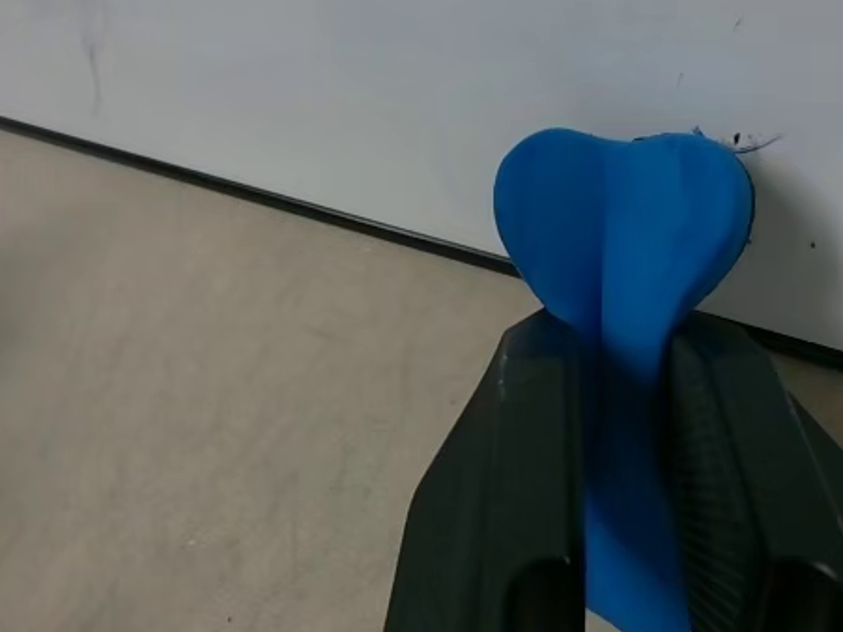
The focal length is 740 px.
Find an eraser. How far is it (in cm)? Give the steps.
Pixel: (625, 244)
Endpoints: (612, 624), (625, 138)
Span in pixels = √((625 - 612)² + (624 - 138)²) = 486 px
True span ≈ 6.3 cm
Depth = focal length × true span / span in pixels = 740 × 6.3 / 486 = 9.6 cm
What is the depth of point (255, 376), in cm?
14.5
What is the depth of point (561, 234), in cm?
9.2
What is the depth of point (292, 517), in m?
0.132
